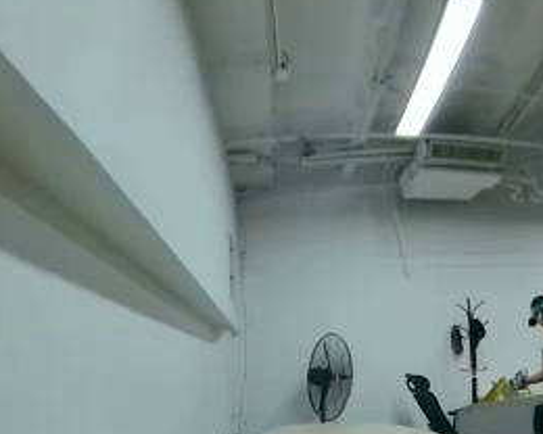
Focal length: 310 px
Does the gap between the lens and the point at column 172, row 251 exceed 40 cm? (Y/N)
Y
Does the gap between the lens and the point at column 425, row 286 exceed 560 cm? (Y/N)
N
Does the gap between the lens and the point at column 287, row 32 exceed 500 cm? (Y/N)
N
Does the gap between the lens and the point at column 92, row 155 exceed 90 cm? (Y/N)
N
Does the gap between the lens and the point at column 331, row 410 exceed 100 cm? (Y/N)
Y
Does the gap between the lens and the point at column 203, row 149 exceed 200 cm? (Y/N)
N
